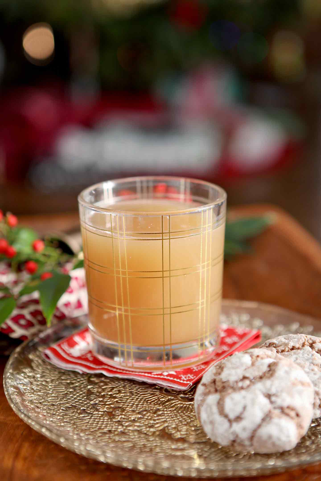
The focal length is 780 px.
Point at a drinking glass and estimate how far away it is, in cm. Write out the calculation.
Pixel: (153, 270)
Edges: (152, 176), (155, 370)
Apparent span = √((155 − 152)² + (370 − 176)²) = 194 px
Actual span ≈ 11.2 cm
Distance = focal length × actual span / apparent span = 780 × 11.2 / 194 = 45.0 cm
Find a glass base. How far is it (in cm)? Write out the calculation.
Pixel: (154, 353)
Edges: (93, 352), (212, 353)
Apparent span = √((212 − 93)² + (353 − 352)²) = 119 px
Actual span ≈ 6.9 cm
Distance = focal length × actual span / apparent span = 780 × 6.9 / 119 = 45.2 cm
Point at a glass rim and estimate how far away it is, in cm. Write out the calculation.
Pixel: (151, 213)
Edges: (77, 197), (226, 194)
Apparent span = √((226 − 77)² + (197 − 194)²) = 149 px
Actual span ≈ 8.6 cm
Distance = focal length × actual span / apparent span = 780 × 8.6 / 149 = 45.0 cm
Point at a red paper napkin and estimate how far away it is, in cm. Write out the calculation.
Pixel: (174, 380)
Edges: (47, 359), (259, 339)
Apparent span = √((259 − 47)² + (359 − 339)²) = 213 px
Actual span ≈ 12.7 cm
Distance = focal length × actual span / apparent span = 780 × 12.7 / 213 = 46.5 cm
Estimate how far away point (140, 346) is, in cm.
45.6
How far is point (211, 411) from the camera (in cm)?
37.5
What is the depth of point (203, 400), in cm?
38.2
